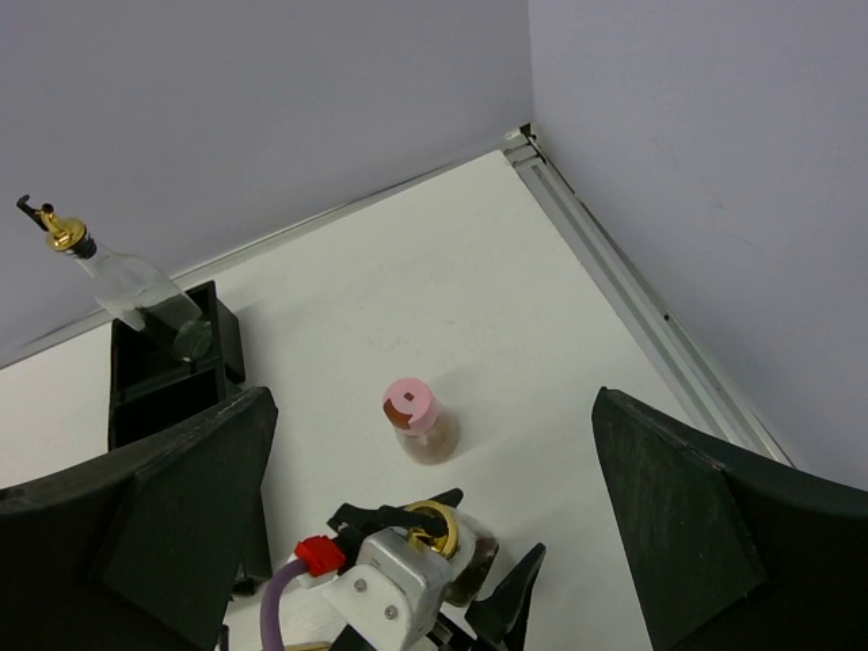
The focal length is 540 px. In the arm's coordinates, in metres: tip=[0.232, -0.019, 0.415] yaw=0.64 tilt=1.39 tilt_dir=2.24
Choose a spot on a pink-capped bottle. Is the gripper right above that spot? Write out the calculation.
Pink-capped bottle: pixel (426, 427)
Where the gripper would land: (523, 563)
Offset right in the picture ≈ -0.075 m
Offset up in the picture ≈ 0.112 m
Picture right, in the arm's axes = (cos(yaw), sin(yaw)) = (cos(0.64), sin(0.64)) = (0.802, 0.597)
Picture up, in the arm's axes = (-sin(yaw), cos(yaw)) = (-0.597, 0.802)
Move = offset right · picture right + offset up · picture up = -0.075 · (0.802, 0.597) + 0.112 · (-0.597, 0.802) = (-0.127, 0.045) m
Target = tip + move = (0.232, -0.019) + (-0.127, 0.045) = (0.105, 0.026) m
Length of the move = √((-0.127)² + 0.045²) = 0.135 m
Lined up (within 0.02 m)? 0.135 ≥ 0.02, so no
